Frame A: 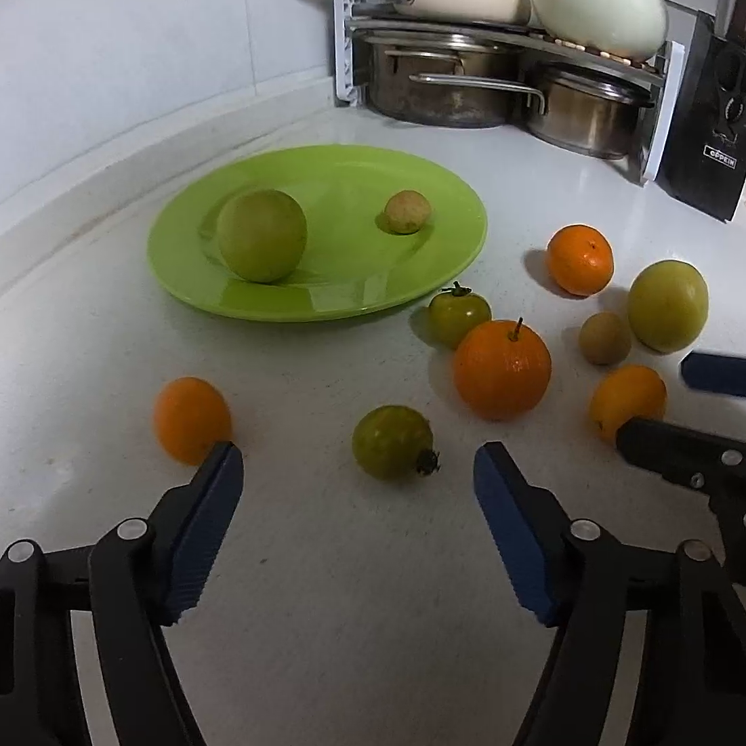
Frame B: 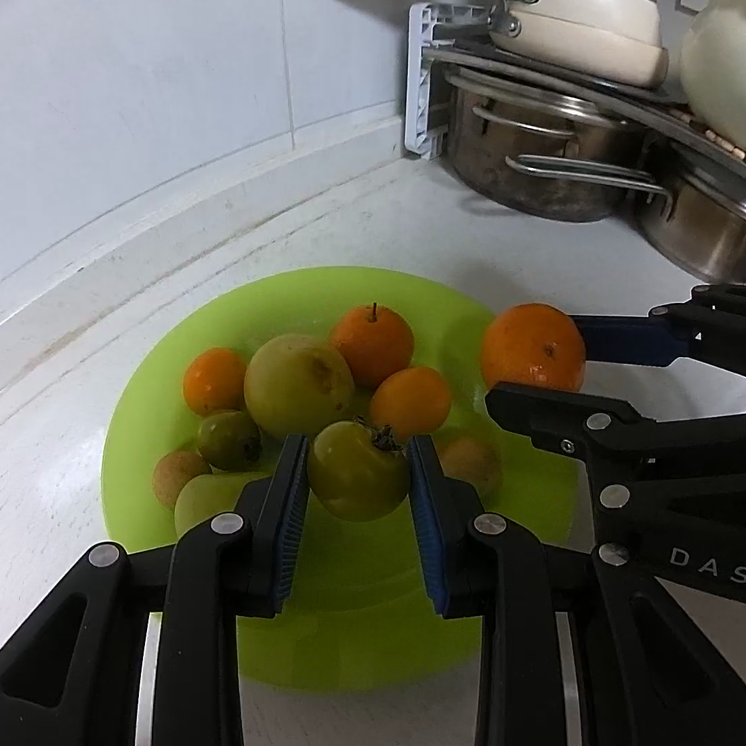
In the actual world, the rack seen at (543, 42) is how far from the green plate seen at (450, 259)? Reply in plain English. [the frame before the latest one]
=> ~0.305 metres
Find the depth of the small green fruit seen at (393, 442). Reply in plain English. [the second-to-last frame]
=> Close to 0.137 metres.
